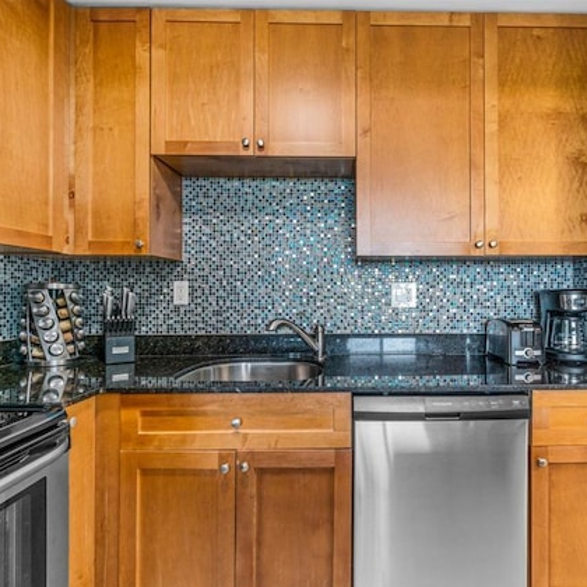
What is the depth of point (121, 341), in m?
1.96
